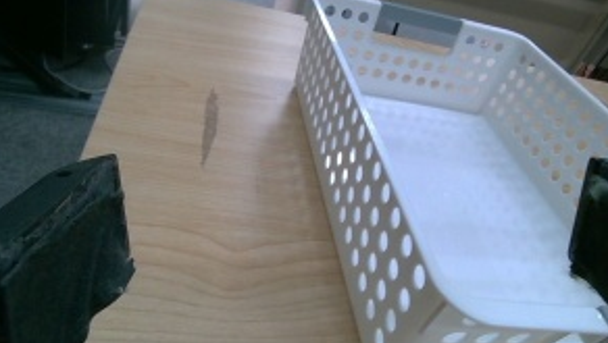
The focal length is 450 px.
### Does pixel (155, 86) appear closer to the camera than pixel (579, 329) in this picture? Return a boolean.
false

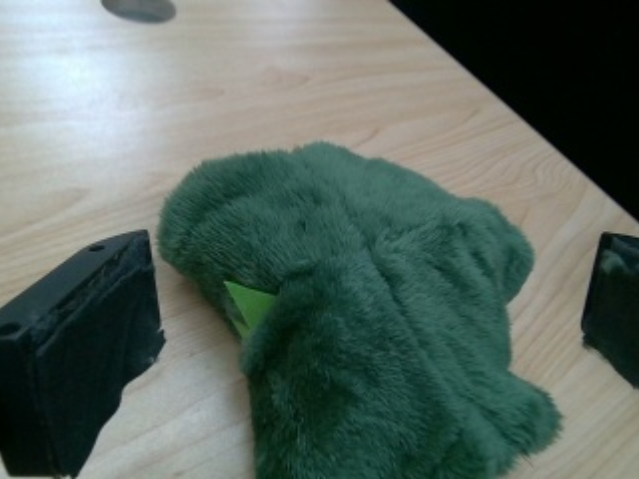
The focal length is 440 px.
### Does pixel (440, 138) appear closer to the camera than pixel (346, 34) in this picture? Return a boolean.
true

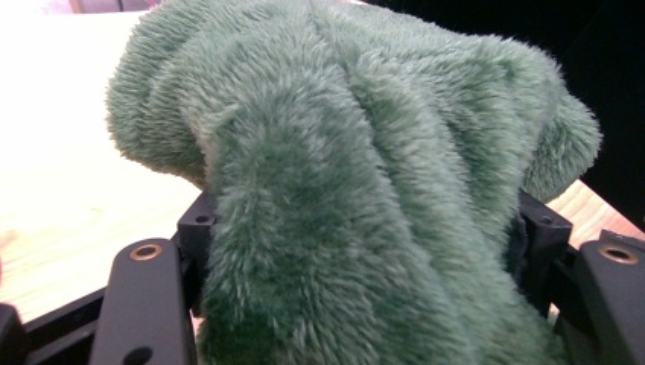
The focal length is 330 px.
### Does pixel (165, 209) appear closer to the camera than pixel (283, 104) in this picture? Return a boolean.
false

